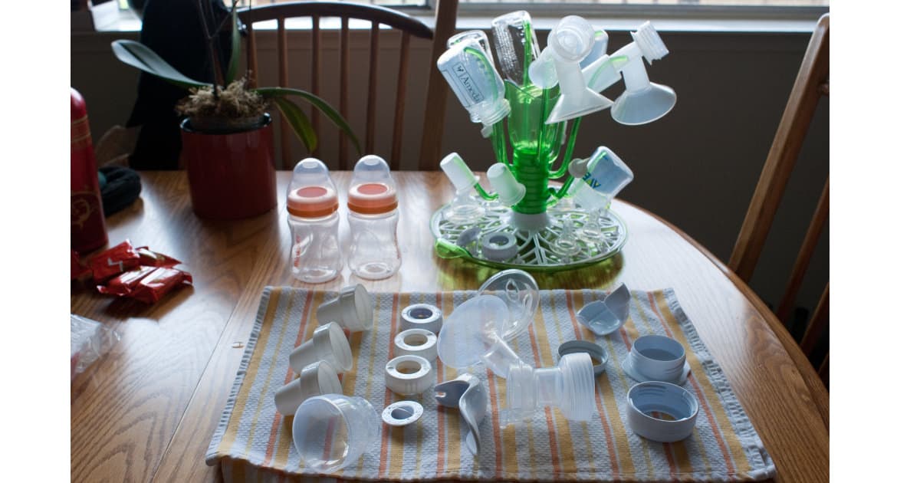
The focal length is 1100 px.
Work out which of the plastic bag at x=88, y=342 and the spot at x=543, y=251 is closer to the camera.
the plastic bag at x=88, y=342
nearer the camera? the clear baby bottle at x=313, y=222 or the spot at x=478, y=325
the spot at x=478, y=325
what depth is the red ceramic pot at x=230, y=171 at
No need to be exact.
approximately 154 cm
what depth is the red thermos at x=83, y=183 at
No need to be exact.
approximately 142 cm
What distance separates the spot at x=161, y=323 from the camera? No need to be exact.
approximately 130 cm
the depth at the spot at x=199, y=248? No need to be exact.
approximately 149 cm
